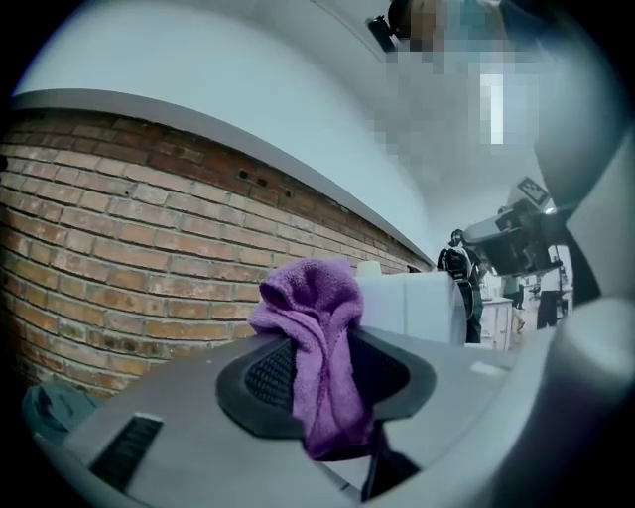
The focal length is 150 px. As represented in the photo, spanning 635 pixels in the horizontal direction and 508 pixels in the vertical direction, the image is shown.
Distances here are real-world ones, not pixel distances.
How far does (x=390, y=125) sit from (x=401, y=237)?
5.016 feet

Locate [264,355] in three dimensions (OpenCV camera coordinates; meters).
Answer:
(-0.027, 0.050, 0.063)

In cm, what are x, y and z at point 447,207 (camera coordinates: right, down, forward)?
(257.4, -92.0, 239.6)

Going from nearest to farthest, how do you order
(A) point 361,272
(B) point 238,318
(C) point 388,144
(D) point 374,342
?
(D) point 374,342 < (B) point 238,318 < (A) point 361,272 < (C) point 388,144

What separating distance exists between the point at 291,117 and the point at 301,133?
0.293 feet

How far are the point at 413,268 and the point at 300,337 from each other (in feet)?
4.277

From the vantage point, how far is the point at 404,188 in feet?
4.937

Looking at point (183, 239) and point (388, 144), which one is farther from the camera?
point (388, 144)

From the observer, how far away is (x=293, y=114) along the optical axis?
1.650 ft

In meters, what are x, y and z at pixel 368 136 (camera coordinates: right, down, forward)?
(0.428, -1.023, 1.077)

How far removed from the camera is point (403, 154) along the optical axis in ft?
6.017

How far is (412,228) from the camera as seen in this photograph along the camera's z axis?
1.396 metres

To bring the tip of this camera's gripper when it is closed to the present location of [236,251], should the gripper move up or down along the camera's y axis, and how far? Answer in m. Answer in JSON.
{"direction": "up", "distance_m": 0.060}

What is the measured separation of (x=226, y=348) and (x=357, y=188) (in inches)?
31.86

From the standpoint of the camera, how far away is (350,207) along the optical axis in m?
0.794

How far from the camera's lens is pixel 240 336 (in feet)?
1.283

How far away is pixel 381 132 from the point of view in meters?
1.446

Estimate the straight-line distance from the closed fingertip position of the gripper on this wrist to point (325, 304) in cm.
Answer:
2.0

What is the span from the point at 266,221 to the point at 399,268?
1266mm

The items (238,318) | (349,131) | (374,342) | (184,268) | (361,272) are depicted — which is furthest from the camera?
(349,131)

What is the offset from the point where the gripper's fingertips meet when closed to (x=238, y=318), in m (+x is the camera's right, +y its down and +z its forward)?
(-0.251, 0.144, 0.291)

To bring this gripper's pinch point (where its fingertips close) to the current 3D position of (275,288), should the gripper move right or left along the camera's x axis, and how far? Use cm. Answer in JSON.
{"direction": "left", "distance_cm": 3.6}

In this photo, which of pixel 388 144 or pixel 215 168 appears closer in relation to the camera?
pixel 215 168

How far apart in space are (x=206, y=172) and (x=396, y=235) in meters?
1.267

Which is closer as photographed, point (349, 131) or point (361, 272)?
point (361, 272)

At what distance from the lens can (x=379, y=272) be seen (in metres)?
0.712

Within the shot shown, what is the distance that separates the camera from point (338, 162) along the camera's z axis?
65.7 centimetres
